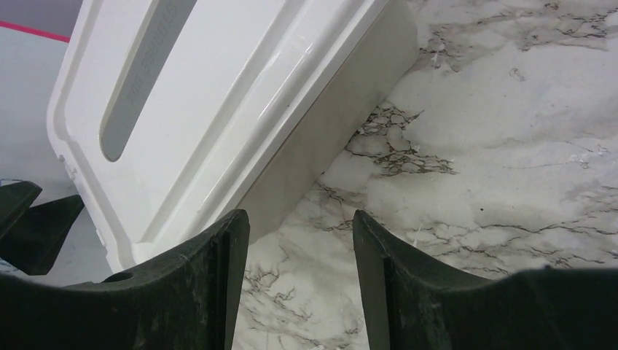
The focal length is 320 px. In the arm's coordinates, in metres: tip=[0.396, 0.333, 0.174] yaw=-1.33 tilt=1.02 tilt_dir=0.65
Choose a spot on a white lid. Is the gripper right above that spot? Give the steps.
White lid: at (260, 51)
Spot straight below the gripper: (401, 201)
Offset right in the image: about -0.017 m
Offset up in the image: about 0.081 m
Image right, in the arm's axes = (cos(yaw), sin(yaw)) = (cos(-1.33), sin(-1.33)) = (0.238, -0.971)
Image up, in the arm's axes = (-sin(yaw), cos(yaw)) = (0.971, 0.238)
Move = offset right * image right + offset up * image up = -0.017 * (0.238, -0.971) + 0.081 * (0.971, 0.238) = (0.075, 0.036) m
Target = tip + move = (0.396, 0.333) + (0.075, 0.036) = (0.471, 0.369) m
Distance to move = sqrt(0.075^2 + 0.036^2) = 0.083 m
Lined up (within 0.02 m)? 0.083 >= 0.02, so no
